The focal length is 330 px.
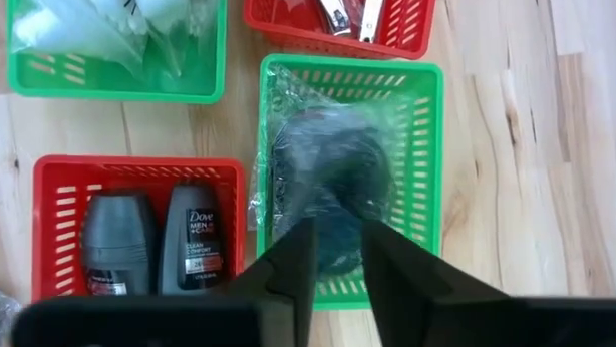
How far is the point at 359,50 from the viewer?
0.203m

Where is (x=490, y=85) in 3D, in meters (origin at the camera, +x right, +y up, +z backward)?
(0.151, 0.073, -0.267)

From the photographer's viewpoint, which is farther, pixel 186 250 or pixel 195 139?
pixel 195 139

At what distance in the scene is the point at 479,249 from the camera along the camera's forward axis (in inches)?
10.63

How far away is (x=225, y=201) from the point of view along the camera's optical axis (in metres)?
0.232

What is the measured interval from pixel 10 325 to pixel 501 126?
1.306 feet

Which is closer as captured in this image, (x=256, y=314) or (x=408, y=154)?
(x=256, y=314)

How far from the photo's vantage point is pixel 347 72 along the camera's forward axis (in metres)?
0.200

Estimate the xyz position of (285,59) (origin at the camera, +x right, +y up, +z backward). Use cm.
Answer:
(-1.3, 6.6, -18.9)

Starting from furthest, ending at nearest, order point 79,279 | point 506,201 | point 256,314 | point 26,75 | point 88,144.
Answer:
point 506,201 > point 88,144 > point 79,279 > point 26,75 > point 256,314

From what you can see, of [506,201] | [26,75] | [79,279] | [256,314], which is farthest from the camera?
[506,201]

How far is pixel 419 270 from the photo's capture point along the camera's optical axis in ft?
0.225

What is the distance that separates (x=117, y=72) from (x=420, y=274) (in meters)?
0.246

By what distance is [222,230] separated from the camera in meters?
0.225

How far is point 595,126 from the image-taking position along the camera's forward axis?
0.279 m

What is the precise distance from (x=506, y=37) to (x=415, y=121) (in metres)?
0.127

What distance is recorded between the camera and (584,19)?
27.6cm

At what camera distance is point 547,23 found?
0.272 meters

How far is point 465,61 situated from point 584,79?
111mm

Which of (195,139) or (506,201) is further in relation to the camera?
(506,201)

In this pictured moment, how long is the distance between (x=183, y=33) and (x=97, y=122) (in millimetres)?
90

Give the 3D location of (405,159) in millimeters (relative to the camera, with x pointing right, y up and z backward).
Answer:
(70, 10, -232)

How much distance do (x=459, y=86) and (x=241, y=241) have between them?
8.29 inches
